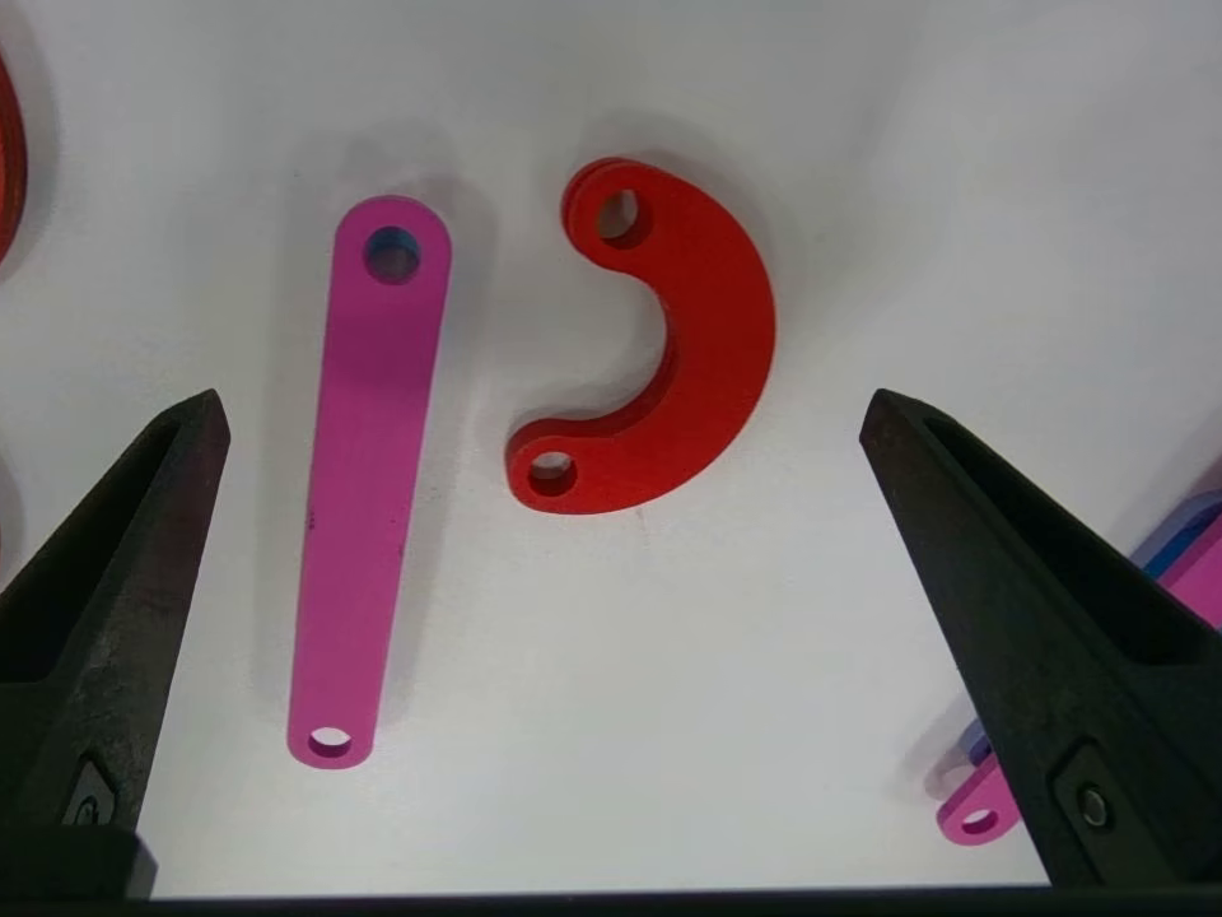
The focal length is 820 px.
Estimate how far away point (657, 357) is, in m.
0.158
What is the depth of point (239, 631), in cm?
18.3
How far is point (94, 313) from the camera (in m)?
0.148
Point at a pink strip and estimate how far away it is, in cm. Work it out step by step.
Location: (387, 294)
Edge pixels: (311, 477), (414, 488)
Span in pixels = √((414 - 311)² + (488 - 477)²) = 104 px
True span ≈ 1.9 cm
Distance = focal length × true span / span in pixels = 820 × 1.9 / 104 = 15.0 cm
